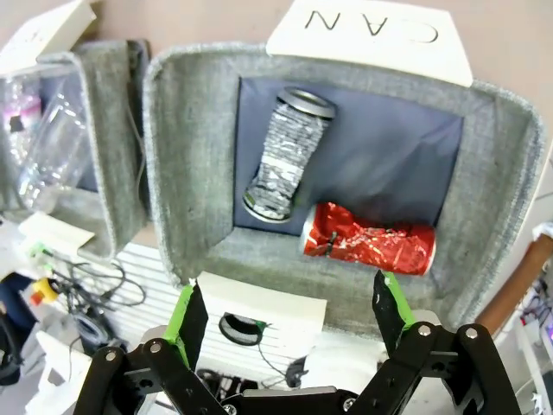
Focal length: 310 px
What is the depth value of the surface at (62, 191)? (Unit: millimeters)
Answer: 382 mm
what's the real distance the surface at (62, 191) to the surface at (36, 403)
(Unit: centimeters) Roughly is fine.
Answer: 87 cm
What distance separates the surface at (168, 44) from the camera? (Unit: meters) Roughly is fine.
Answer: 0.28 m
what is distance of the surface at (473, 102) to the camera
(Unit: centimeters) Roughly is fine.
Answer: 22 cm
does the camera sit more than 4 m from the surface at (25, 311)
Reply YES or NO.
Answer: NO
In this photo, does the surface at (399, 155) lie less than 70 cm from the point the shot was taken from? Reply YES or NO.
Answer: YES
